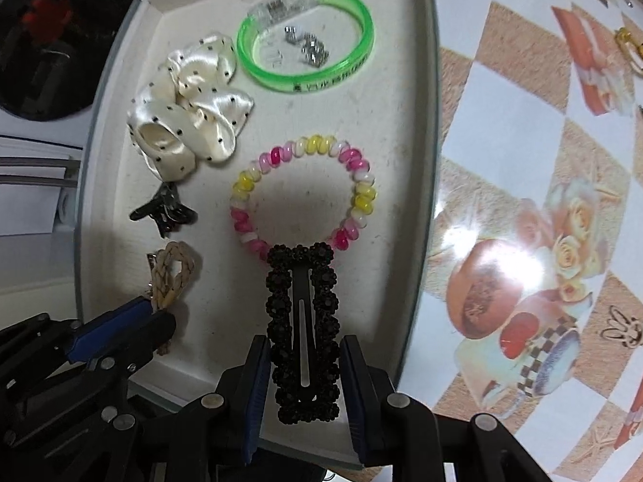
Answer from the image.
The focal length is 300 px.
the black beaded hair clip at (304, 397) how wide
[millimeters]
29 mm
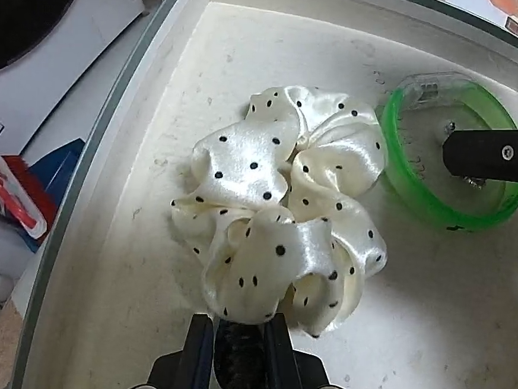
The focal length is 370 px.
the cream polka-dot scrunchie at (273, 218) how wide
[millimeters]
67 mm
